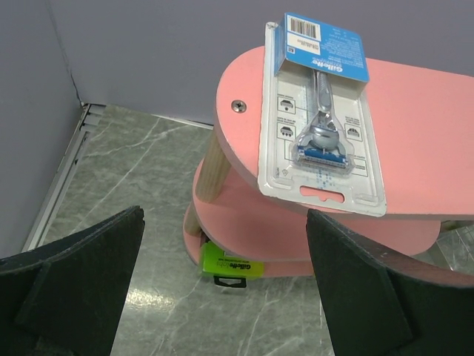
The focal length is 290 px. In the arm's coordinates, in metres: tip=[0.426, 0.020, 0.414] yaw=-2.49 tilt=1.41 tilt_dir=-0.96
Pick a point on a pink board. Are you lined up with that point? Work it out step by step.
Pink board: pixel (422, 107)
Going straight down, the gripper lands at: (171, 304)
Gap right in the picture ~ 0.209 m
Gap up in the picture ~ 0.156 m
Picture right, in the arm's axes = (cos(yaw), sin(yaw)) = (cos(-2.49), sin(-2.49)) = (-0.795, -0.606)
Picture up, in the arm's axes = (-sin(yaw), cos(yaw)) = (0.606, -0.795)
Move = gap right * picture right + gap up * picture up = 0.209 * (-0.795, -0.606) + 0.156 * (0.606, -0.795) = (-0.072, -0.251) m
New position = tip + move = (0.426, 0.020) + (-0.072, -0.251) = (0.354, -0.231) m
Distance to move = sqrt((-0.072)**2 + (-0.251)**2) = 0.261 m
Lined up (within 0.02 m)? 0.261 >= 0.02, so no
